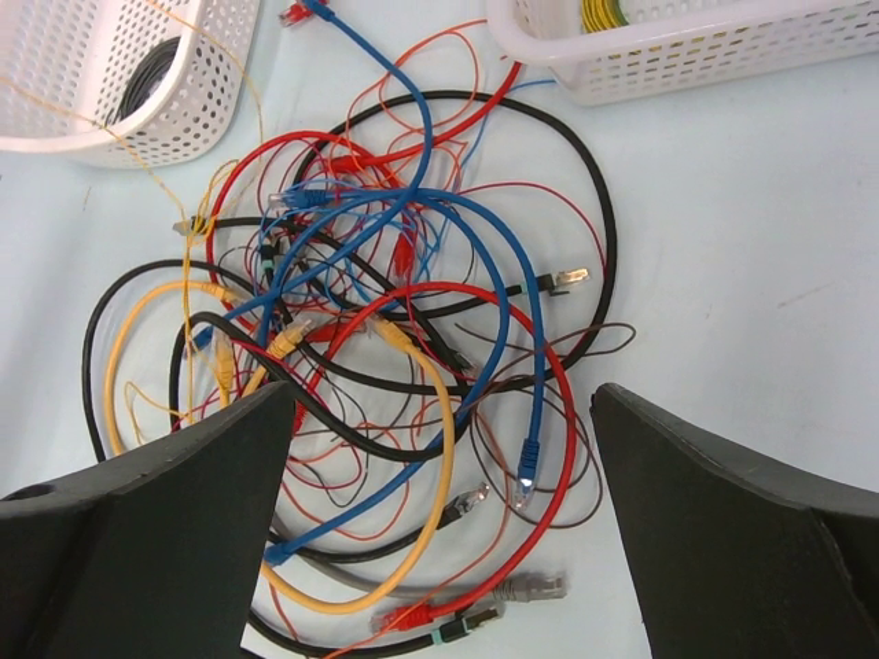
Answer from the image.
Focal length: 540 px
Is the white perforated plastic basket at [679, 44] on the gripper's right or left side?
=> Right
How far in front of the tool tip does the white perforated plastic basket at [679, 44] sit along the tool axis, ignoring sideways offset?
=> 21.4cm
